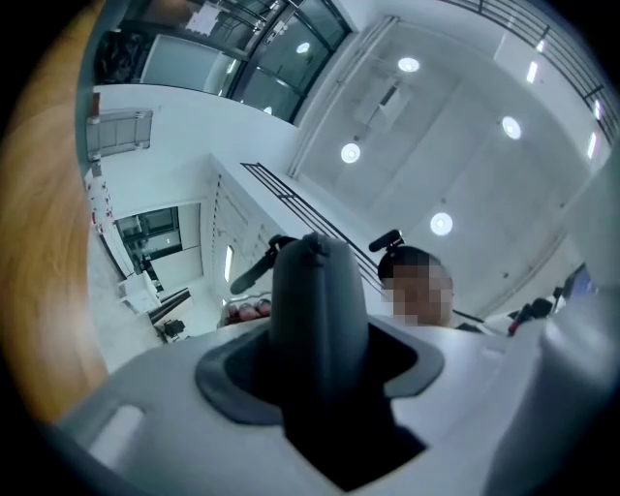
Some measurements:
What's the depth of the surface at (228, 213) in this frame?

Roughly 2.78m

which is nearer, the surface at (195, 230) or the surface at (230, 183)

The surface at (230, 183)

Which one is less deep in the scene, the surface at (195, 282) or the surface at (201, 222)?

The surface at (201, 222)

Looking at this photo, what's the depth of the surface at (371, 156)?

Roughly 3.49m

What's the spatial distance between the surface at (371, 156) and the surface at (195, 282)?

Roughly 6.94m

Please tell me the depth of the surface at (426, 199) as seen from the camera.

Roughly 3.16m

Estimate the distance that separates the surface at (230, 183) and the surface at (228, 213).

Roughly 0.89m

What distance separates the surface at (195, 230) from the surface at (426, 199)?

Roughly 6.22m

